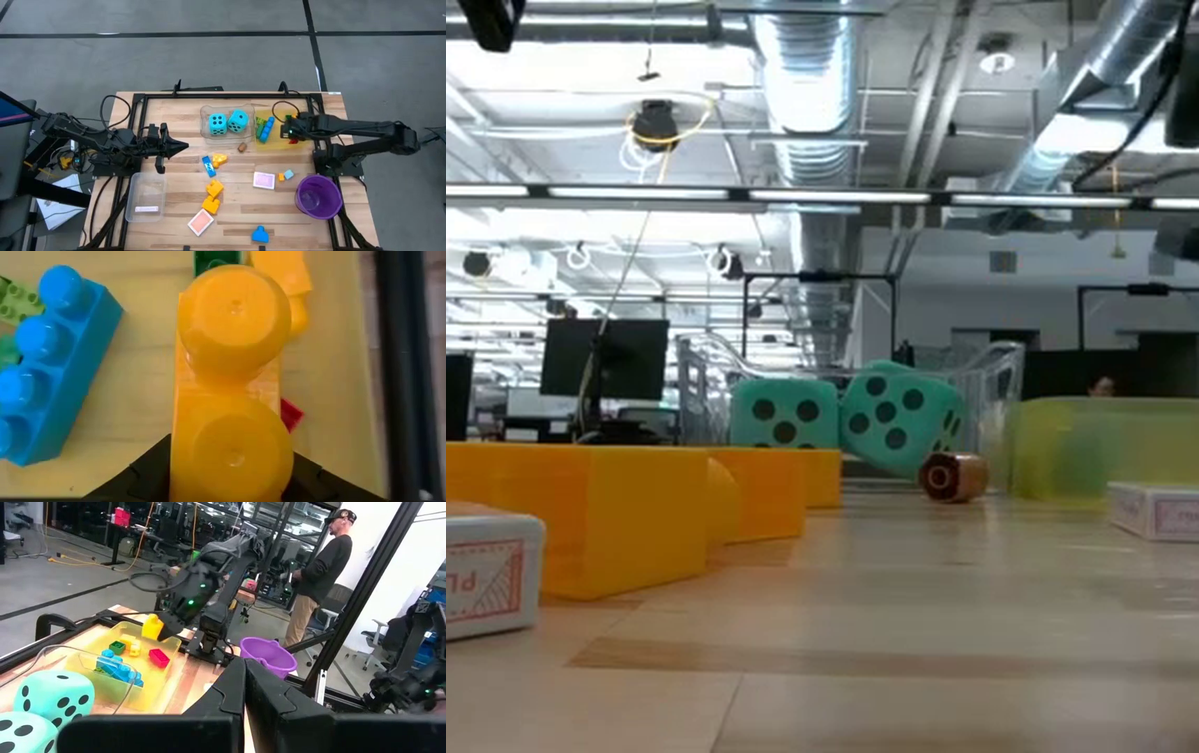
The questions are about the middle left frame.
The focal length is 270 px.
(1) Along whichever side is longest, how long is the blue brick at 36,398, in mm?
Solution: 121 mm
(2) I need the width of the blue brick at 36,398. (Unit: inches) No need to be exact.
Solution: 2 in
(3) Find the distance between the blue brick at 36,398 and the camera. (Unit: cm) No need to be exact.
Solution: 16 cm
